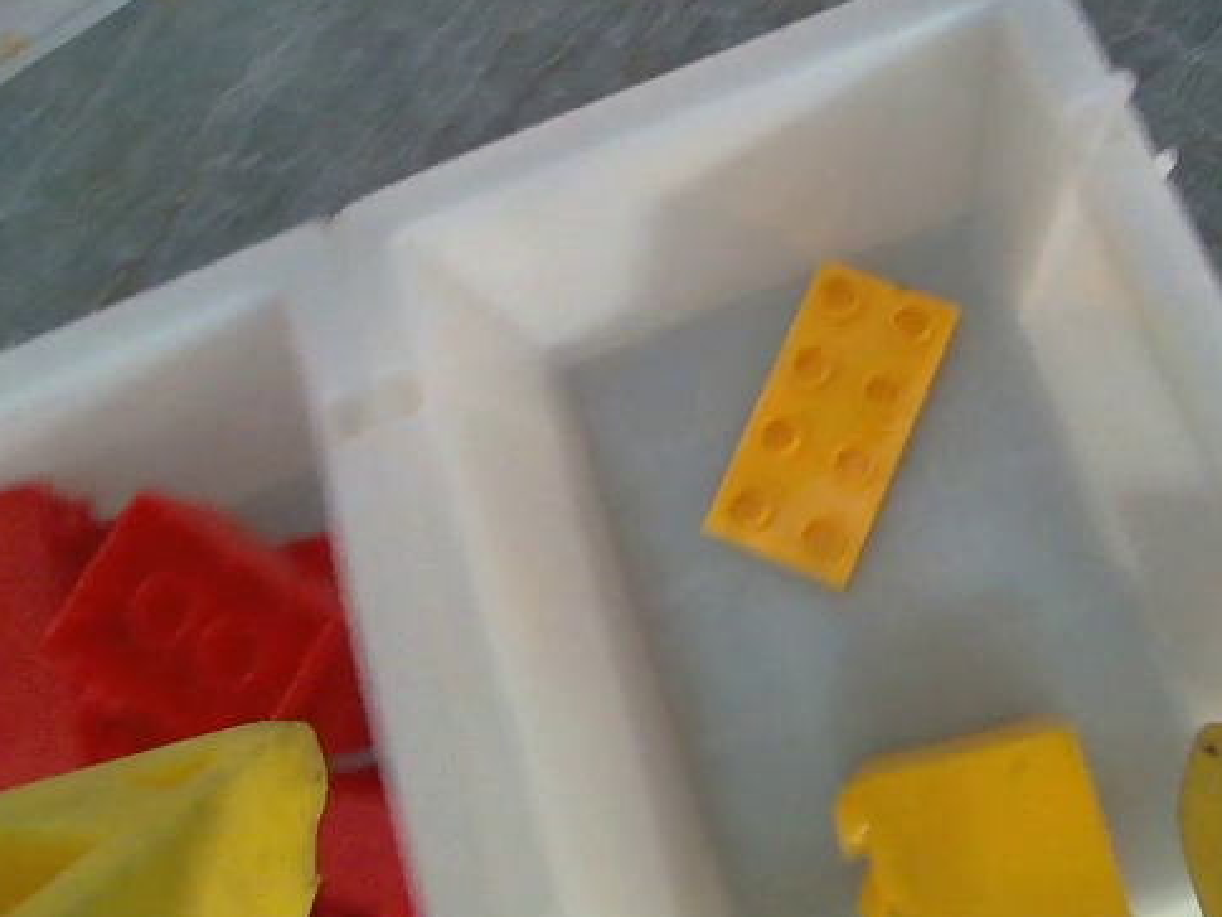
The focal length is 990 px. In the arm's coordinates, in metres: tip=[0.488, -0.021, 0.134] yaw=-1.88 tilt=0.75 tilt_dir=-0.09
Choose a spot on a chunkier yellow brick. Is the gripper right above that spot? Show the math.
Chunkier yellow brick: pixel (991, 845)
Going straight down, the gripper lands at: (864, 720)
Offset right in the picture ≈ 0.023 m
Offset up in the picture ≈ -0.018 m
Picture right, in the arm's axes = (cos(yaw), sin(yaw)) = (cos(-1.88), sin(-1.88)) = (-0.304, -0.953)
Picture up, in the arm's axes = (-sin(yaw), cos(yaw)) = (0.953, -0.304)
Move = offset right × picture right + offset up × picture up = 0.023 × (-0.304, -0.953) + (-0.018) × (0.953, -0.304) = (-0.024, -0.016) m
Target = tip + move = (0.488, -0.021) + (-0.024, -0.016) = (0.464, -0.037) m
Distance to move = √((-0.024)² + (-0.016)²) = 0.029 m
Lined up (within 0.02 m)? 0.029 ≥ 0.02, so no
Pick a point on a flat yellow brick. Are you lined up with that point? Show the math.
Flat yellow brick: pixel (835, 421)
Going straight down, the gripper lands at: (864, 720)
Offset right in the picture ≈ -0.003 m
Offset up in the picture ≈ 0.060 m
Picture right, in the arm's axes = (cos(yaw), sin(yaw)) = (cos(-1.88), sin(-1.88)) = (-0.304, -0.953)
Picture up, in the arm's axes = (-sin(yaw), cos(yaw)) = (0.953, -0.304)
Move = offset right × picture right + offset up × picture up = -0.003 × (-0.304, -0.953) + 0.060 × (0.953, -0.304) = (0.058, -0.015) m
Target = tip + move = (0.488, -0.021) + (0.058, -0.015) = (0.546, -0.036) m
Distance to move = √(0.058² + (-0.015)²) = 0.060 m
Lined up (within 0.02 m)? 0.060 ≥ 0.02, so no
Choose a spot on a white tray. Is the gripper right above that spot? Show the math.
White tray: pixel (452, 563)
Going straight down, the gripper lands at: (864, 720)
Offset right in the picture ≈ -0.051 m
Offset up in the picture ≈ 0.025 m
Picture right, in the arm's axes = (cos(yaw), sin(yaw)) = (cos(-1.88), sin(-1.88)) = (-0.304, -0.953)
Picture up, in the arm's axes = (-sin(yaw), cos(yaw)) = (0.953, -0.304)
Move = offset right × picture right + offset up × picture up = -0.051 × (-0.304, -0.953) + 0.025 × (0.953, -0.304) = (0.039, 0.041) m
Target = tip + move = (0.488, -0.021) + (0.039, 0.041) = (0.527, 0.020) m
Distance to move = √(0.039² + 0.041²) = 0.057 m
Lined up (within 0.02 m)? 0.057 ≥ 0.02, so no
